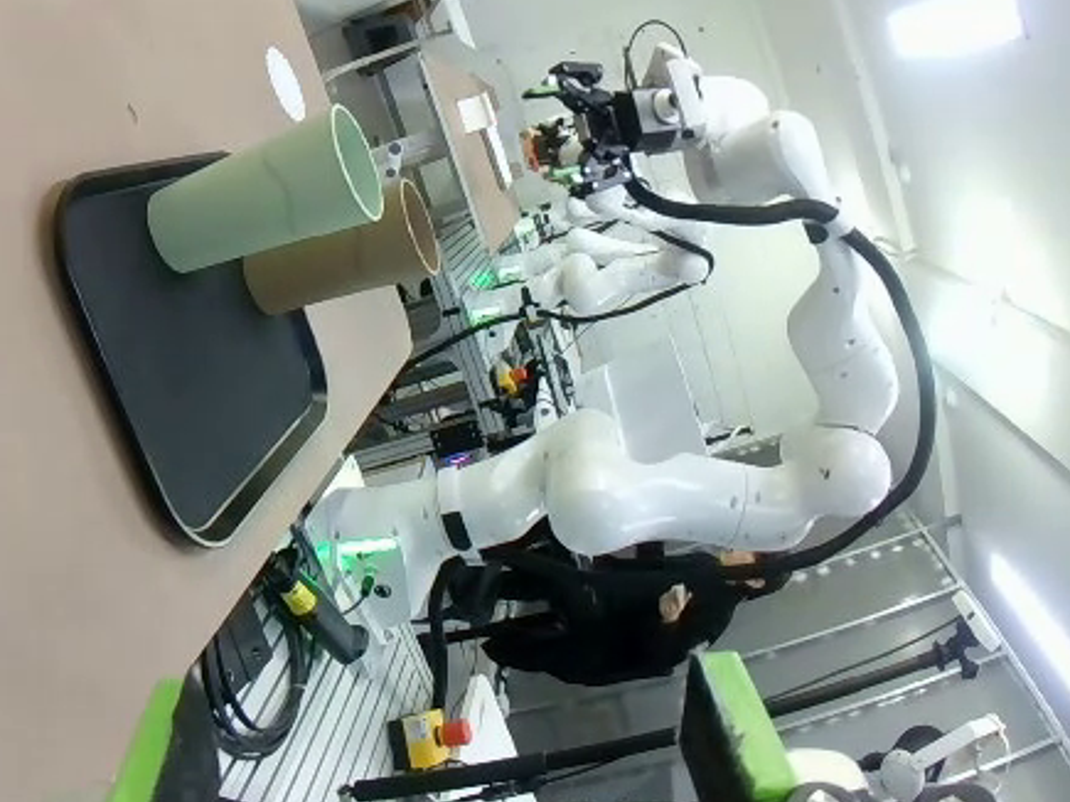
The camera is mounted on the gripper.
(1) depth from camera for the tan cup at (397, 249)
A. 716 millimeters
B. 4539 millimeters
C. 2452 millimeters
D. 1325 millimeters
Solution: A
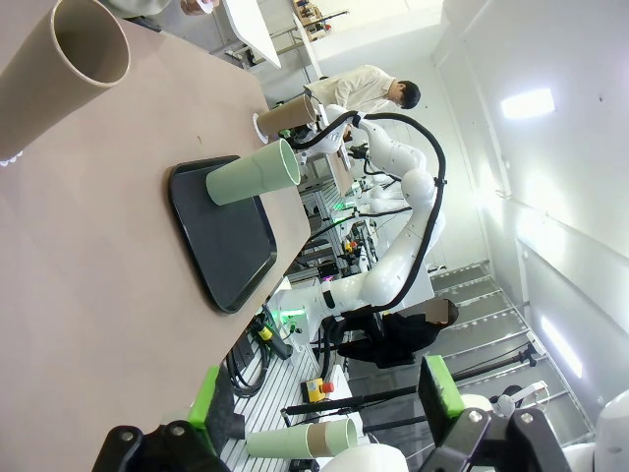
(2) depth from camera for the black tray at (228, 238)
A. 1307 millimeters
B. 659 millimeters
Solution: B
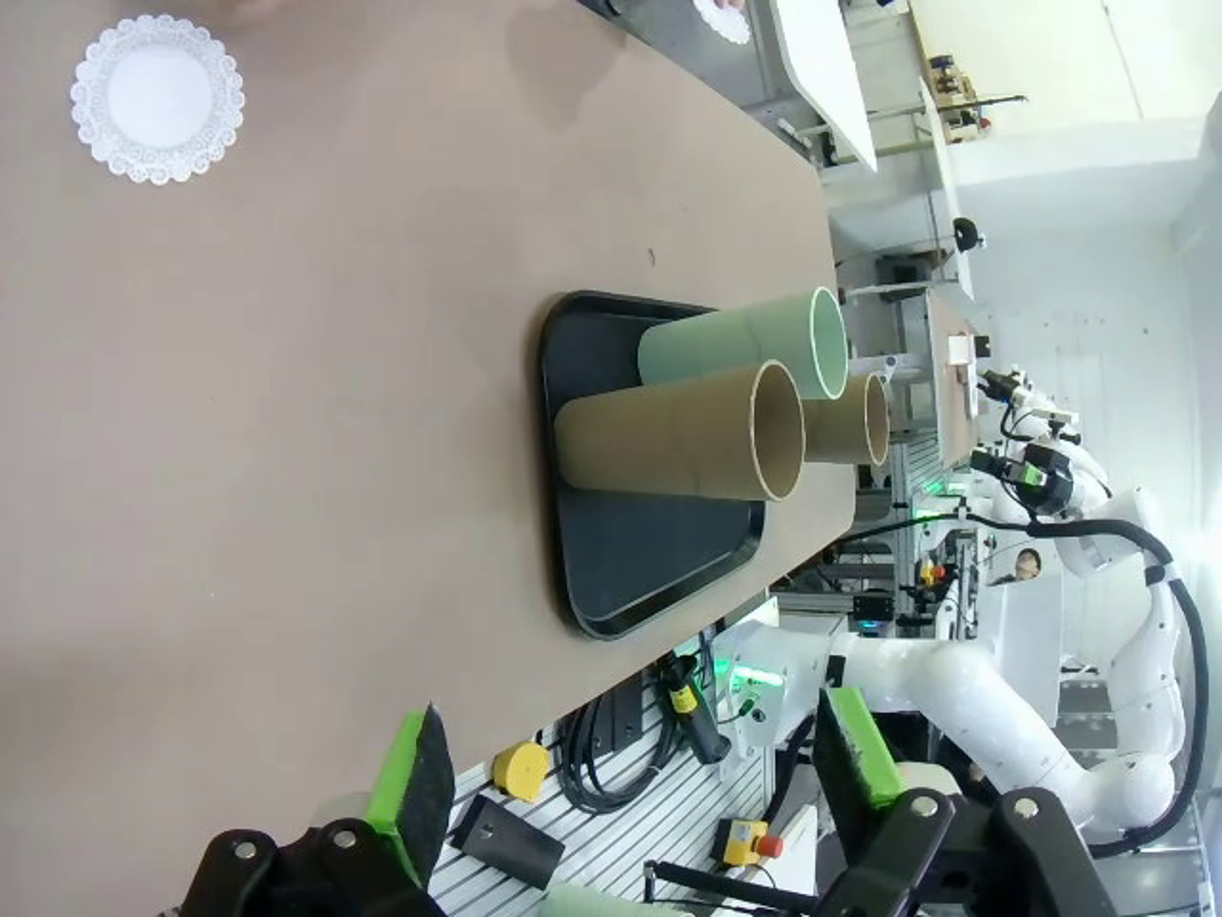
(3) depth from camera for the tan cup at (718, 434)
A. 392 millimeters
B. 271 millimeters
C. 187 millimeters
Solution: A
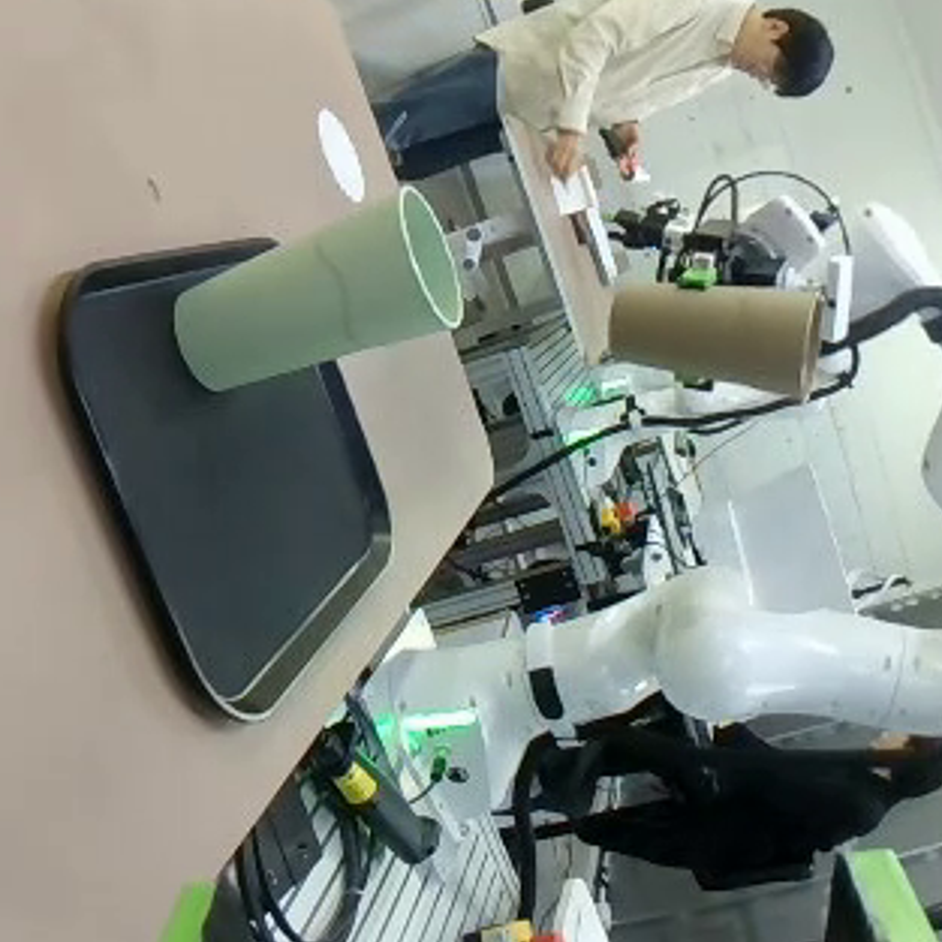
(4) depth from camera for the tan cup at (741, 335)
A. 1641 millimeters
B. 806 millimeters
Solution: B
